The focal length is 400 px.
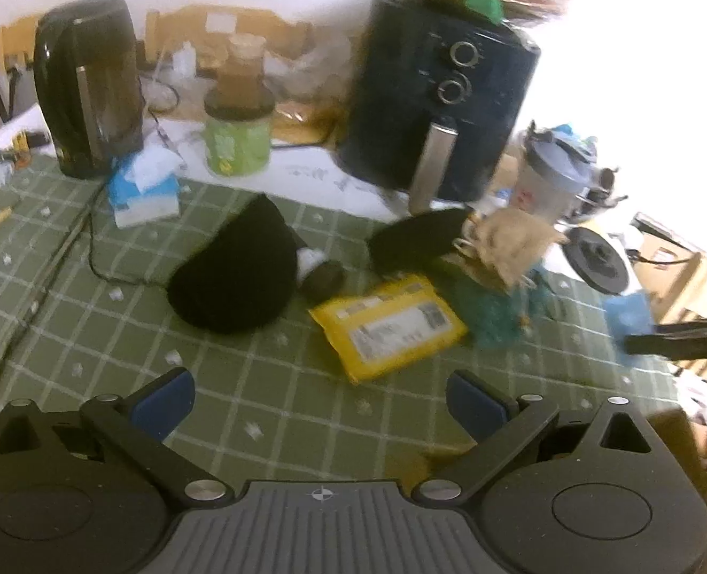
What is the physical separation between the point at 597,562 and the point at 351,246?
457mm

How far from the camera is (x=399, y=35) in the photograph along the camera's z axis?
1.307 ft

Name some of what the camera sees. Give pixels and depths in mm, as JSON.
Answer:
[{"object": "hat", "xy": [235, 277], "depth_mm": 334}, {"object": "table", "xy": [58, 311], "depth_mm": 340}]

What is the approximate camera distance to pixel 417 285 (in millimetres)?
421

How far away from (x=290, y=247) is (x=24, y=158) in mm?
519

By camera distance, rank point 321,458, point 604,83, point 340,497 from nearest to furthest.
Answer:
point 340,497 < point 321,458 < point 604,83

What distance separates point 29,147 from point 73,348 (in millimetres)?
442

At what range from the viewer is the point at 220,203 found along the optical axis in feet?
1.595

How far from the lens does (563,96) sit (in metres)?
0.708

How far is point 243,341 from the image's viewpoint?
0.374 m

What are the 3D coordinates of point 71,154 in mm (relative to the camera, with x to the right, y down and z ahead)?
(-390, -186, 429)

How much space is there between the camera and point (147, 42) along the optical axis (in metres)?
0.675

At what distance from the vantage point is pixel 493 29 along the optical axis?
14.58 inches

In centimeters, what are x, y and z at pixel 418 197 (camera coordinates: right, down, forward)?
(8.3, -11.3, 49.3)

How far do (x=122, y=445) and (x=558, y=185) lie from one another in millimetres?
480

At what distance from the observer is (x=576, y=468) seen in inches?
2.39

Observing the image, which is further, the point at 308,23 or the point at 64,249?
the point at 308,23

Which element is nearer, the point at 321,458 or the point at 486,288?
the point at 321,458
